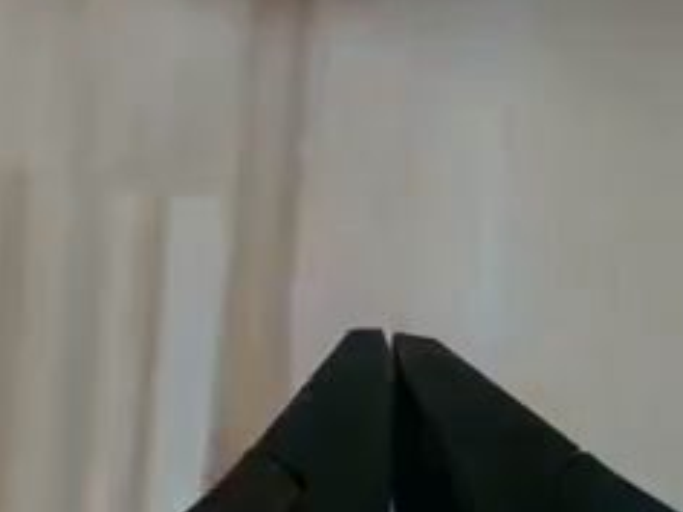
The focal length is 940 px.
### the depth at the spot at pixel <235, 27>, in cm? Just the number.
14.9

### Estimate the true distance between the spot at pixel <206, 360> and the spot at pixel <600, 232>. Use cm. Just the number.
6.9

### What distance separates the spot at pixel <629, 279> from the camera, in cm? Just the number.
15.9

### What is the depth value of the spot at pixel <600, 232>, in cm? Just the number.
15.8

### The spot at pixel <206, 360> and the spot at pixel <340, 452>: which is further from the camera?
spot at pixel <206, 360>

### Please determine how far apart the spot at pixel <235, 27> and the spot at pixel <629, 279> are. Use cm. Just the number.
7.8

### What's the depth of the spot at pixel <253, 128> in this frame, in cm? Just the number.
14.9

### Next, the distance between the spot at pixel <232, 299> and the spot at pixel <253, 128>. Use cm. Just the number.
2.7

